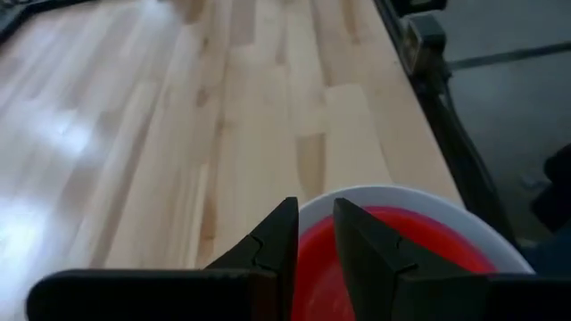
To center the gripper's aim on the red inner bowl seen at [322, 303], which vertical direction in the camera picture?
In image space, the end effector points at the red inner bowl seen at [322, 303] after moving down.

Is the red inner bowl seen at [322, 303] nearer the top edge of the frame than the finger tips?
No.

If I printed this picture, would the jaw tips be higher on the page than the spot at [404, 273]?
Yes.

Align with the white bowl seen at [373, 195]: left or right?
Relative to my fingers, the white bowl seen at [373, 195] is on my right.

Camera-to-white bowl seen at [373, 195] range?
The camera depth at the white bowl seen at [373, 195] is 0.197m.

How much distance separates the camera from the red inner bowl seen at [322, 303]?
Measured from the camera, the red inner bowl seen at [322, 303] is 0.166m away.

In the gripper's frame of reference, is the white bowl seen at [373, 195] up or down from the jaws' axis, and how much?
The up/down offset of the white bowl seen at [373, 195] from the tool axis, in the tool frame, is 0.032m down.

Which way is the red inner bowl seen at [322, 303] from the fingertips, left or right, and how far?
Compared with the fingertips, the red inner bowl seen at [322, 303] sits off to the side by 0.010m to the right.

